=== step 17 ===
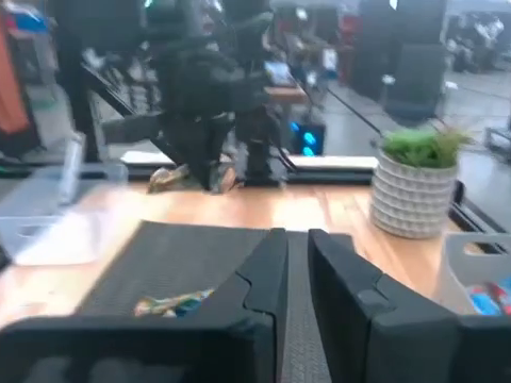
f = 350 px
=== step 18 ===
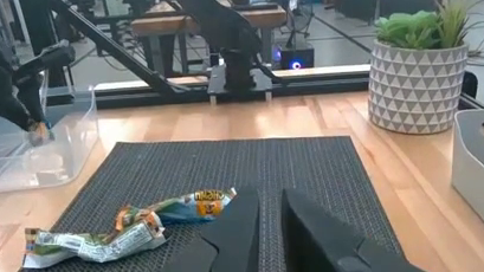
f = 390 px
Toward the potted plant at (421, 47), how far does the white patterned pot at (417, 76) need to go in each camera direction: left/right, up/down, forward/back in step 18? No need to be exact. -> right: 9 millimeters, up: 40 millimeters, forward: 5 millimeters
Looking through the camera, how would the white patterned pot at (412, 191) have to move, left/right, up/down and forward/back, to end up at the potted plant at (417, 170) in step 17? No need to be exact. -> right: 0 millimeters, up: 31 millimeters, back: 15 millimeters
